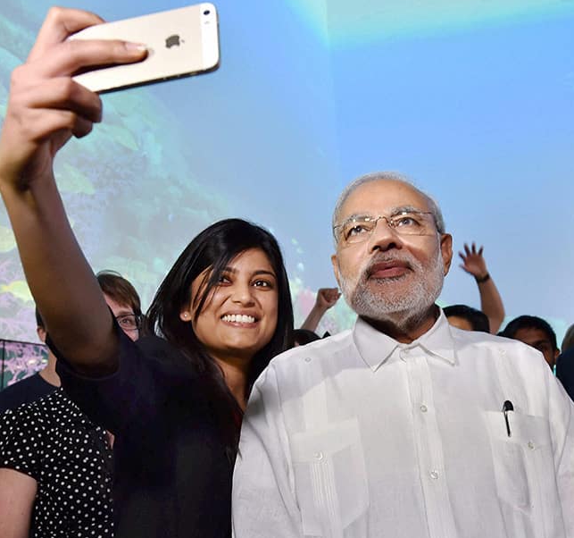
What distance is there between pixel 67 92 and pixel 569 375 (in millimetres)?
1321

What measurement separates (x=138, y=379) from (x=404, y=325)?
2.03ft

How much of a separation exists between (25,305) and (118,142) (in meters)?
1.30

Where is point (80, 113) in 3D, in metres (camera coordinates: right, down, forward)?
(-0.21, -0.15, 0.78)

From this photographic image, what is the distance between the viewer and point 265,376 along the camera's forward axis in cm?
147

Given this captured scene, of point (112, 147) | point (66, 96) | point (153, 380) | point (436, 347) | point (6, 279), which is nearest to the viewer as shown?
point (66, 96)

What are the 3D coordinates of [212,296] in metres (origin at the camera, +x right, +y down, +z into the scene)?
(-0.16, 0.06, 1.65)

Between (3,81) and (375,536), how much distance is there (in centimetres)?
287

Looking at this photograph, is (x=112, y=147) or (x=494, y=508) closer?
(x=494, y=508)

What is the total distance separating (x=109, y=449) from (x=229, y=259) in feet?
1.64

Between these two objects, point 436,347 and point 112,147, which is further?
point 112,147

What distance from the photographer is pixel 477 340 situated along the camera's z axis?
1533 millimetres

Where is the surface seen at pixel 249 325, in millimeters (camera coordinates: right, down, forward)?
(-79, 119, 1639)

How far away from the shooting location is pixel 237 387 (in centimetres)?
164

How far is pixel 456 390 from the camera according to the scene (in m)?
1.42

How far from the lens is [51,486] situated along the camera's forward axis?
1648mm

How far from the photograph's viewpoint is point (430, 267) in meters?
1.56

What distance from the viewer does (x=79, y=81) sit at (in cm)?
80

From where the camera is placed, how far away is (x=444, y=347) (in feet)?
4.88

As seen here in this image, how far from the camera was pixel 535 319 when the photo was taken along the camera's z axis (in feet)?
10.7

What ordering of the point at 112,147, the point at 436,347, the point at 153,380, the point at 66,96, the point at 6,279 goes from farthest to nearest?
the point at 112,147 → the point at 6,279 → the point at 436,347 → the point at 153,380 → the point at 66,96

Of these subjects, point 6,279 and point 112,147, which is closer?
point 6,279

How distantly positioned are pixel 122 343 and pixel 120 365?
3 centimetres
